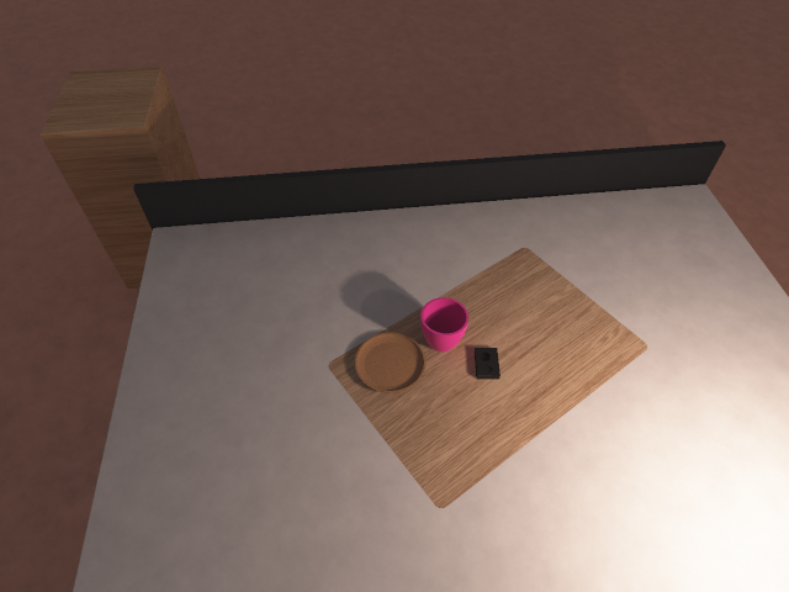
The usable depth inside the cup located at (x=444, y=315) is 8.4 centimetres.
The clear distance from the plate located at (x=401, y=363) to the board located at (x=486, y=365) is 10.2 centimetres.
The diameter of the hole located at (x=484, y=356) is 2.2 centimetres.
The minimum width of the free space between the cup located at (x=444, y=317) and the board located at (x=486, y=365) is 3.5 centimetres.
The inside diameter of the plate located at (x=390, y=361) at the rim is 13.7 centimetres.
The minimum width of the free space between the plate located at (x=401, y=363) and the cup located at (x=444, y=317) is 1.7 centimetres.
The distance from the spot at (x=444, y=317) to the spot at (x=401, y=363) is 13.5 centimetres.
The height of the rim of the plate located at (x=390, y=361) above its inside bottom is 0.9 centimetres.
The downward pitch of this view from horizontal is 51 degrees.
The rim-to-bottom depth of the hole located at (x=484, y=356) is 0.9 centimetres.
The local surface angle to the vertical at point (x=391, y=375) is 90 degrees.
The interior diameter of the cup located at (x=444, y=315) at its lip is 8.6 centimetres.
